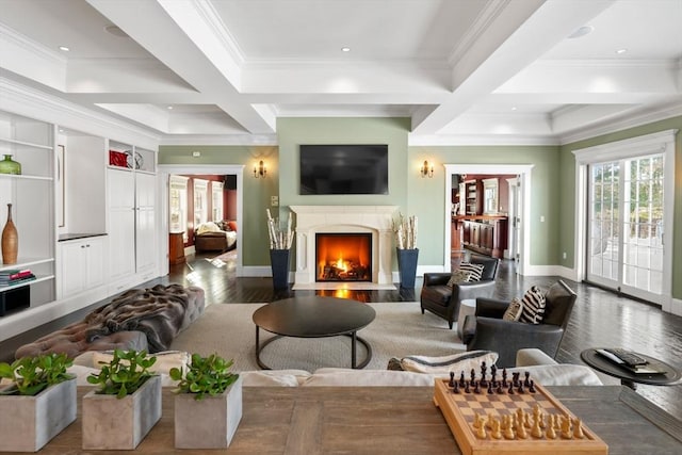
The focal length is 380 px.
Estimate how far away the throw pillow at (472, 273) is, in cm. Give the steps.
Edges: (458, 269), (484, 269)
Real size ≈ 30.0 cm
Apparent size = 484 - 458 = 26 px
Depth = focal length * real size / apparent size = 380 * 30.0 / 26 = 438.5 cm
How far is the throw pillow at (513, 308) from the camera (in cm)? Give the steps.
Edges: (518, 298), (509, 320)
Real size ≈ 19.4 cm
Apparent size = sqrt((518 - 509)^2 + (320 - 298)^2) = 24 px
Depth = focal length * real size / apparent size = 380 * 19.4 / 24 = 307.2 cm
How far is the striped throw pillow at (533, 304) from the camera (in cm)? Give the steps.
Edges: (534, 285), (532, 324)
Real size ≈ 29.8 cm
Apparent size = sqrt((534 - 532)^2 + (324 - 285)^2) = 39 px
Depth = focal length * real size / apparent size = 380 * 29.8 / 39 = 290.4 cm
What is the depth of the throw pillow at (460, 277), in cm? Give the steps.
Edges: (447, 282), (470, 276)
Real size ≈ 27.9 cm
Apparent size = sqrt((470 - 447)^2 + (282 - 276)^2) = 24 px
Depth = focal length * real size / apparent size = 380 * 27.9 / 24 = 441.8 cm
